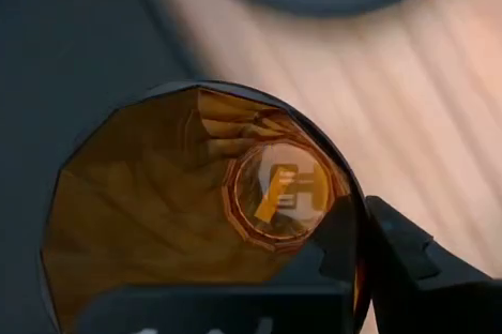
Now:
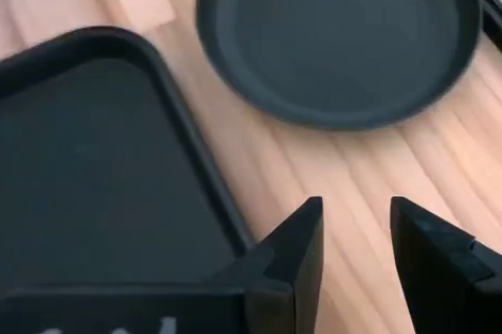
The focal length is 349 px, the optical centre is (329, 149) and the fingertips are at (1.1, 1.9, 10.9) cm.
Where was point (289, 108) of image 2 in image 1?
out of view
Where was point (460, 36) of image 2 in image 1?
out of view
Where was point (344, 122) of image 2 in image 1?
[332, 5]
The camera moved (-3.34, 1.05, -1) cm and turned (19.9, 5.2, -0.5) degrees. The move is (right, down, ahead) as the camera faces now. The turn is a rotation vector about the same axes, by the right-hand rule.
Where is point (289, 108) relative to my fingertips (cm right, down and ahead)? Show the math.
Same point in image 1: out of view, so can't triangulate
Estimated depth ≈ 29.3 cm
Right of the camera = (x - centre x) · depth / focal length = (289 - 329) · 29.3 / 349 = -3.4 cm
Down from the camera = (y - centre y) · depth / focal length = (108 - 149) · 29.3 / 349 = -3.4 cm
From the fingertips = (right, down, depth) - fingertips = (-3.4, -3.4, 29.3) - (1.1, 1.9, 10.9) = (-4.5, -5.3, 18.4) cm
Is that point where the fingertips would close? no
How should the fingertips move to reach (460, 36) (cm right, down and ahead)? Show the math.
Same point in image 1: out of view, so can't triangulate
Estimated depth ≈ 31.3 cm
Right of the camera ≈ 11.9 cm
Down from the camera ≈ -10.1 cm
From the fingertips = (right, down, depth) - fingertips = (11.9, -10.1, 31.3) - (1.1, 1.9, 10.9) = (10.8, -12.0, 20.4) cm
Is that point where the fingertips would close? no
